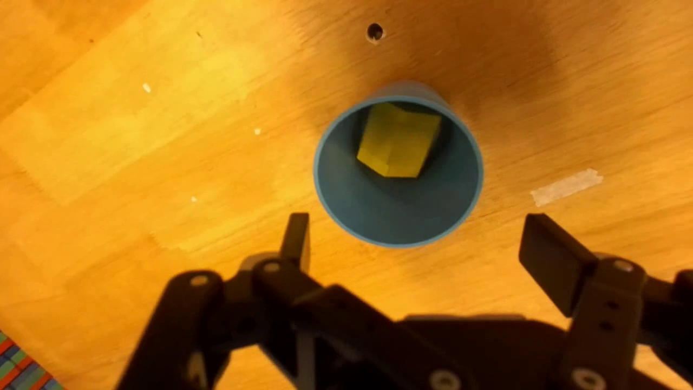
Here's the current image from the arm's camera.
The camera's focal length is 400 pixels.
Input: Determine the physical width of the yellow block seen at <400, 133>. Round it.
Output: 4 cm.
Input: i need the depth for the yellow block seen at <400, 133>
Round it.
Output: 22 cm.
